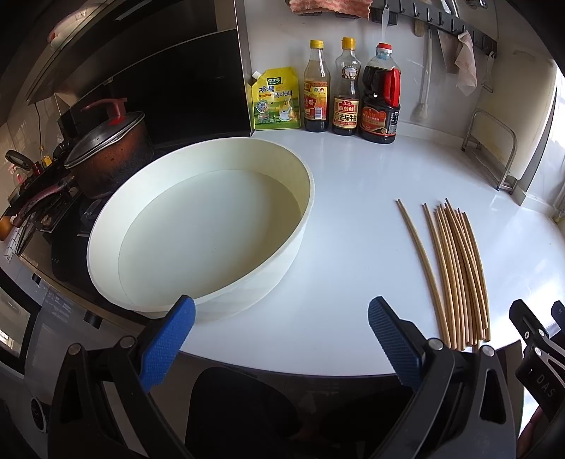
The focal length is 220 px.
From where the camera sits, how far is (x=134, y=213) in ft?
0.949

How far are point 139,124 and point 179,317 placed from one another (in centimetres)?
37.6

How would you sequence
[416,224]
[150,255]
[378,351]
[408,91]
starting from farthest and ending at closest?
1. [408,91]
2. [416,224]
3. [150,255]
4. [378,351]

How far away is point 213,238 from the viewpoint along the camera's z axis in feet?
0.826

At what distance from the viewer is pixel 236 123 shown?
500mm

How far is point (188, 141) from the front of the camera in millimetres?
540

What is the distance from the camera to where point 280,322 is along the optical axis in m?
0.205

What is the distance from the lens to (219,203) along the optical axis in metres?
0.294

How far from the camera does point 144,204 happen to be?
306 mm

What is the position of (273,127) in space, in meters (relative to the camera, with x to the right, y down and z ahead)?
(-0.023, -0.293, 0.527)

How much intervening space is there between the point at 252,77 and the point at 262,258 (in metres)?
0.506

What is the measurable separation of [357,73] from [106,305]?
0.640 m

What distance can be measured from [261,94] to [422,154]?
446mm

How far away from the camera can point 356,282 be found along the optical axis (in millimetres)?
229

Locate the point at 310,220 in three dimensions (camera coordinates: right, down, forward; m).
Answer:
(0.040, -0.023, 0.297)

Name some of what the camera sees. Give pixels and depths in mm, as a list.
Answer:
- lidded pot [106, 155]: 248 mm
- wide white basin [197, 233]: 259 mm

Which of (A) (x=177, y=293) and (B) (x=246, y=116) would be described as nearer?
(A) (x=177, y=293)

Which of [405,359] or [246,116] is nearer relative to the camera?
[405,359]
